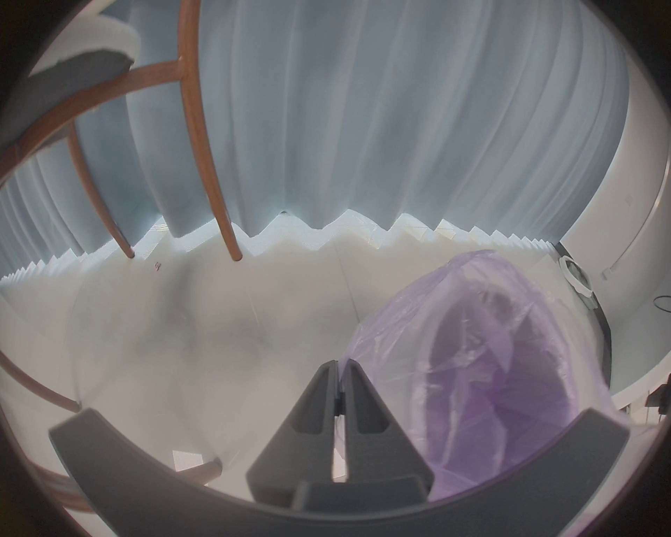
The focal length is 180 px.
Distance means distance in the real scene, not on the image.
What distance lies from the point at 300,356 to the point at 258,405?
111 millimetres

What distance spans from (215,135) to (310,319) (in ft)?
1.289

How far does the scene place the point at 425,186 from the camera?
52.9cm

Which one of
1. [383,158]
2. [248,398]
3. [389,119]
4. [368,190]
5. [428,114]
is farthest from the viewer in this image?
[368,190]

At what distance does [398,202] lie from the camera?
0.457 metres

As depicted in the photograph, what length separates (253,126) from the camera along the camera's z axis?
0.256 metres

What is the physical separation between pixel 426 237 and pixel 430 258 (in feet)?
0.375

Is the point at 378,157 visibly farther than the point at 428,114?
Yes

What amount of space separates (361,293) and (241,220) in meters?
0.329

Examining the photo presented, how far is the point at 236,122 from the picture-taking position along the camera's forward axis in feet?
0.739

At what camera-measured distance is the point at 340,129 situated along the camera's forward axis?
285mm

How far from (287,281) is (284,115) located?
0.361 meters

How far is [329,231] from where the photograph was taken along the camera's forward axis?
0.539 m

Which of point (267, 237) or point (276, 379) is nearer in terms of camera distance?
point (276, 379)

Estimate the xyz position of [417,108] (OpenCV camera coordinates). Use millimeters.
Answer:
(178, -346, 293)

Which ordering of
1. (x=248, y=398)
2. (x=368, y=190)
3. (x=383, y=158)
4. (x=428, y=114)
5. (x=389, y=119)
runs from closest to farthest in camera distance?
(x=248, y=398) → (x=428, y=114) → (x=389, y=119) → (x=383, y=158) → (x=368, y=190)

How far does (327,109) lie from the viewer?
0.261m

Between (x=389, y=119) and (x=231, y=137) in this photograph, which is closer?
(x=231, y=137)

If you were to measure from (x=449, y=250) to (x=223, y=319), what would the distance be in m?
0.720

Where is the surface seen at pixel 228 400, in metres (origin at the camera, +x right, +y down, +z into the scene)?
(-0.176, 0.218, 0.228)

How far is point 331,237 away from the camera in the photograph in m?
0.522

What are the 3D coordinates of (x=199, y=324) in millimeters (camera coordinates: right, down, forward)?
(-269, 112, 297)

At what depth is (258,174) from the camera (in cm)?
34.0
